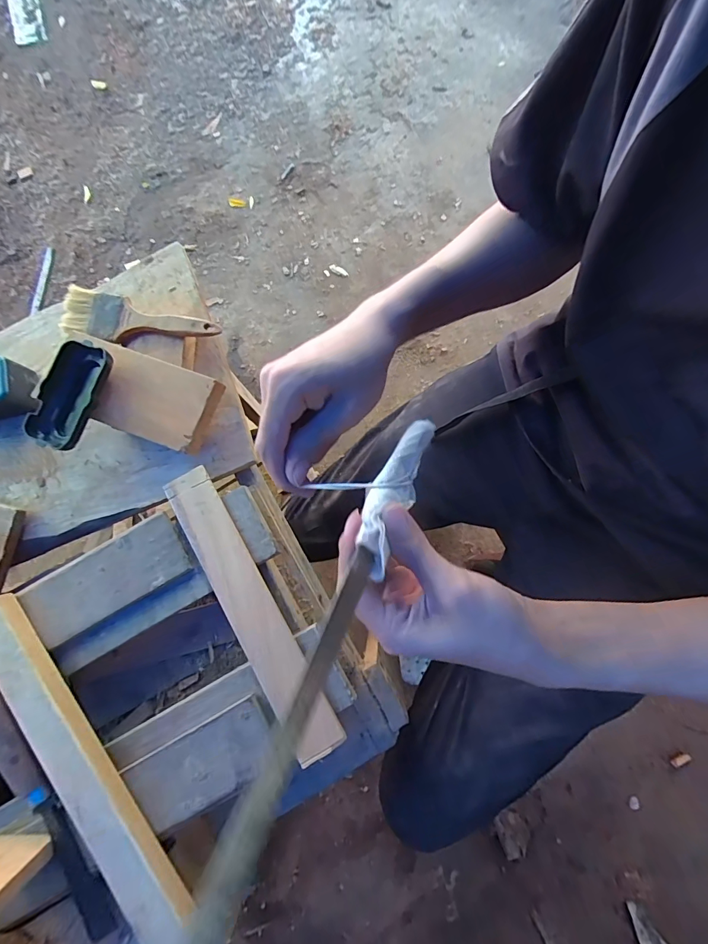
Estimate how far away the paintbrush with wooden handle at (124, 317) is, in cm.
46.4
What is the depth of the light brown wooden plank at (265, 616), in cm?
40.1
